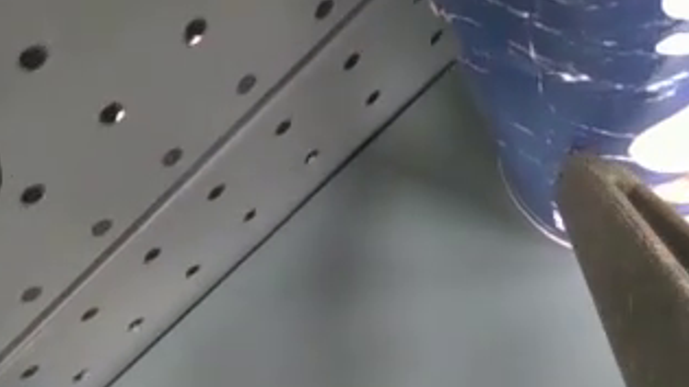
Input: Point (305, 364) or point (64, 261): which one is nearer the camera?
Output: Of point (305, 364) and point (64, 261), the lower depth value goes to point (64, 261).
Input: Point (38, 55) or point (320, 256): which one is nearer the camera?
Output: Of point (38, 55) and point (320, 256), the lower depth value goes to point (38, 55).
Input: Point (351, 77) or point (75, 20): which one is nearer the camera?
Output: Of point (351, 77) and point (75, 20), the lower depth value goes to point (75, 20).
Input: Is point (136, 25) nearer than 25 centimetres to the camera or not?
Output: Yes
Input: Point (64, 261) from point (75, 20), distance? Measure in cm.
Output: The distance of point (64, 261) from point (75, 20) is about 6.9 centimetres.
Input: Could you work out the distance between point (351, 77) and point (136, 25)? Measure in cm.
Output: The distance of point (351, 77) from point (136, 25) is about 7.3 centimetres.
